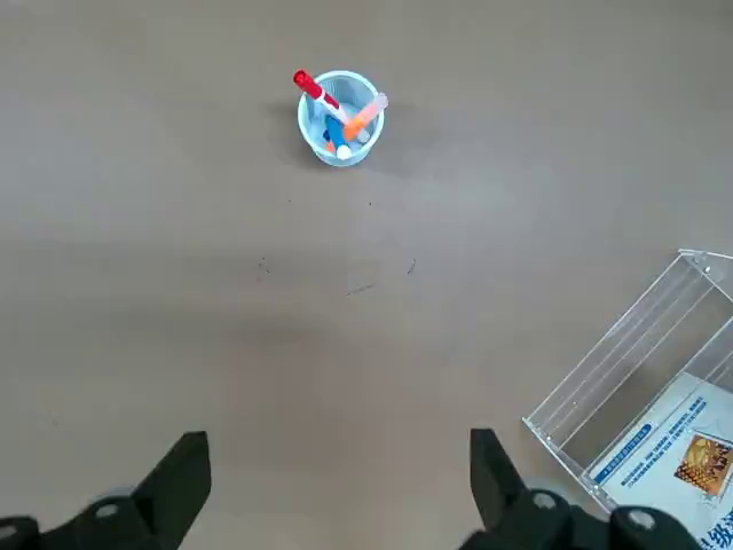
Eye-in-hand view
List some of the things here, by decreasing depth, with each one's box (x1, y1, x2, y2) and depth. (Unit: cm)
clear acrylic box: [523, 250, 733, 511]; 59.7 cm
blue marker: [325, 115, 352, 160]; 50.3 cm
light blue cup: [298, 70, 385, 167]; 49.4 cm
white printed box: [591, 372, 733, 550]; 46.8 cm
orange marker: [344, 93, 388, 141]; 46.0 cm
red marker: [293, 70, 370, 143]; 43.2 cm

